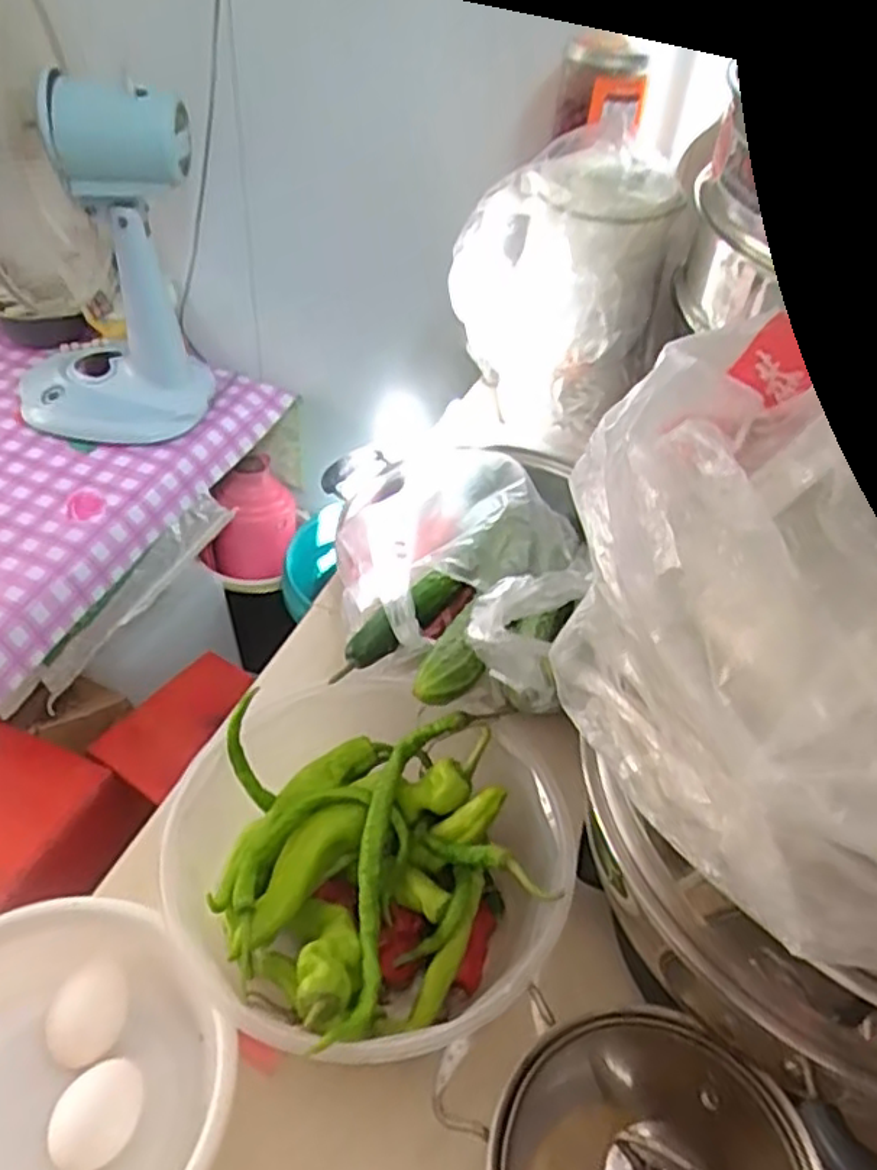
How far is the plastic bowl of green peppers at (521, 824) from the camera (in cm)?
51.3
